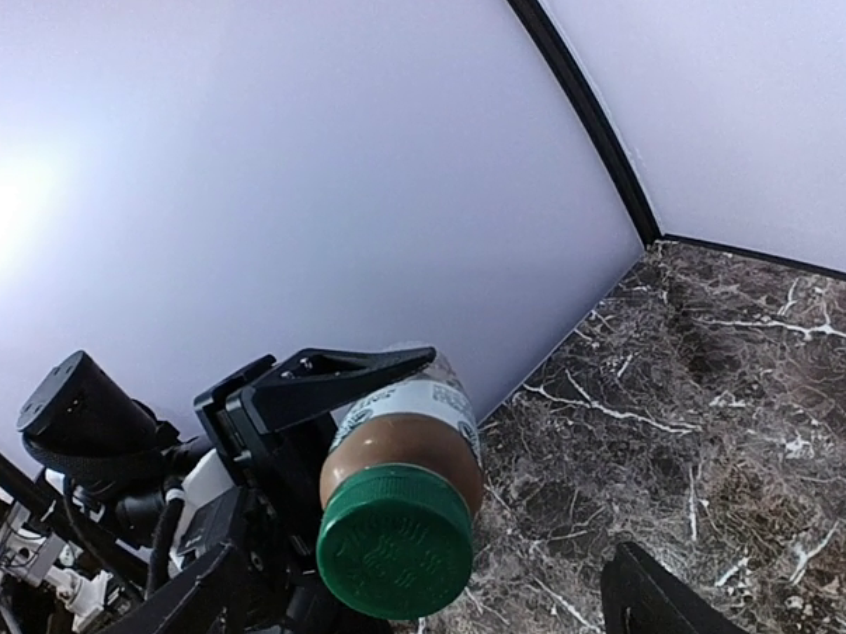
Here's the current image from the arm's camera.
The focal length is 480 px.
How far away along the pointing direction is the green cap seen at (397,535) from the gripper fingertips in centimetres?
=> 1.5 cm
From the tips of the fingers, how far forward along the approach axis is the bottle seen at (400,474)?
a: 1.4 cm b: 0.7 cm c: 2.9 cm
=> c
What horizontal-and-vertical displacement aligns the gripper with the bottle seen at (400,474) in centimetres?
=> Left: 0.7 cm / up: 0.2 cm
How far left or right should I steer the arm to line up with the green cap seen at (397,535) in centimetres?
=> Left: 0.7 cm
